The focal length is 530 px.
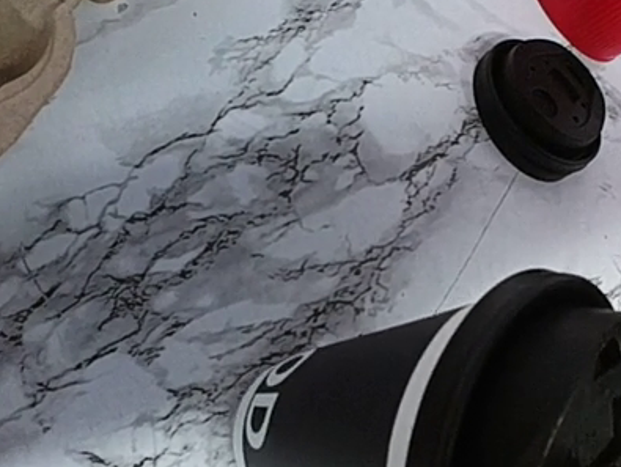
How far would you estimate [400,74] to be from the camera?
0.264 meters

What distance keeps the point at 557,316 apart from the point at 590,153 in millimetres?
220

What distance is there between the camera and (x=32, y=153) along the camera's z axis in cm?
18.4

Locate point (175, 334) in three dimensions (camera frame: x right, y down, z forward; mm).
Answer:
(-50, 37, 190)

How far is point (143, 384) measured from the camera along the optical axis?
0.591 feet

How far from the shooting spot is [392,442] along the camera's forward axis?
9.8cm

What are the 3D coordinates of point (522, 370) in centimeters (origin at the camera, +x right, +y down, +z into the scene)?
(3.9, 2.6, 9.1)

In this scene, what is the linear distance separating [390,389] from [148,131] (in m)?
0.147

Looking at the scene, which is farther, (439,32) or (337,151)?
(439,32)

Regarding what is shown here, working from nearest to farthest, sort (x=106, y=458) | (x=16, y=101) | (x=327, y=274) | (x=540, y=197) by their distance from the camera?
(x=16, y=101)
(x=106, y=458)
(x=327, y=274)
(x=540, y=197)

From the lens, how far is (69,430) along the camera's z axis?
0.544 ft

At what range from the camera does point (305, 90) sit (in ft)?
0.783

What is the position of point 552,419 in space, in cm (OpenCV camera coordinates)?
(4.2, 3.3, 8.2)

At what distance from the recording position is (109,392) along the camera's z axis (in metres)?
0.175

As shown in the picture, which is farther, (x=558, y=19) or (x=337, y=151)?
(x=558, y=19)

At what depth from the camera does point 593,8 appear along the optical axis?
314 millimetres

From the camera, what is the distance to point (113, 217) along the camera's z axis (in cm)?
19.1

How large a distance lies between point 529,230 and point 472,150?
0.054 m

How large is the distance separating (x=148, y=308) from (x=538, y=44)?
25.5 cm

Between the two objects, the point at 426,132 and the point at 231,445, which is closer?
the point at 231,445

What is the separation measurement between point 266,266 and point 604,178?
0.241m

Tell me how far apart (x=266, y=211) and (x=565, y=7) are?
27.6 centimetres

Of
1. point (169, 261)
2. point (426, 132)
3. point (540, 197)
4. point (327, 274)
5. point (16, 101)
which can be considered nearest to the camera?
point (16, 101)
